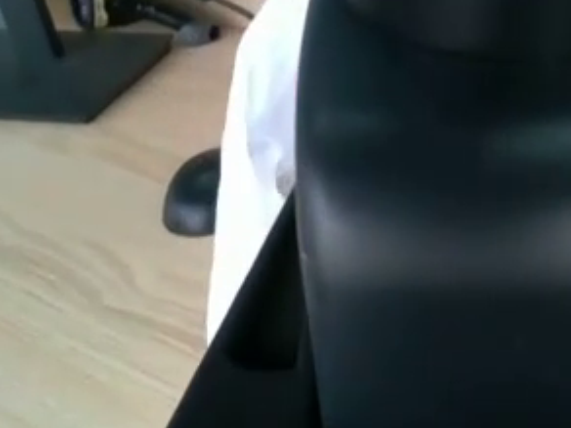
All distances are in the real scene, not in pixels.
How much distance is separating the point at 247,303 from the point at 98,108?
53.5cm

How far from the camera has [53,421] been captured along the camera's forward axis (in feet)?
1.038

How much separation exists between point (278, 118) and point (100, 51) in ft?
1.391

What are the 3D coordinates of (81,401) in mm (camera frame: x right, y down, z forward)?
(-94, 89, 325)

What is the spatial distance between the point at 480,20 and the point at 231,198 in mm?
258

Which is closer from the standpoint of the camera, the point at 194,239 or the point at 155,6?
the point at 194,239

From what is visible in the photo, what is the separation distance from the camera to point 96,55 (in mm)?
686

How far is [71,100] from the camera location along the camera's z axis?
1.979 ft

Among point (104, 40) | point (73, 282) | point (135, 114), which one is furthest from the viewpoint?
point (104, 40)

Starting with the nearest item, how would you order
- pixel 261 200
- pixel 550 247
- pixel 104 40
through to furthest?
pixel 550 247, pixel 261 200, pixel 104 40

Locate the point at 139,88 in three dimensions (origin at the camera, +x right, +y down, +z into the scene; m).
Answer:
(-0.134, -0.119, 0.637)

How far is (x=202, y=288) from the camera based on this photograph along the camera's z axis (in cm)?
38.5

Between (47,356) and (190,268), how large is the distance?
0.090m

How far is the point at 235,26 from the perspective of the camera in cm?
73.3

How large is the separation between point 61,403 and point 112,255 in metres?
0.117

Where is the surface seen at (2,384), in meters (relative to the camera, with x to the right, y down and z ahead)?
(-0.135, 0.083, 0.341)

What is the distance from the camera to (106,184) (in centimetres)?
49.5

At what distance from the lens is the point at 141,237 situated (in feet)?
1.430

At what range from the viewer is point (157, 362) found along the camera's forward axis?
13.40 inches

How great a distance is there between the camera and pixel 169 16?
0.736 meters

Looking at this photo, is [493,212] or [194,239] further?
[194,239]

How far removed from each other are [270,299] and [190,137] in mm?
467
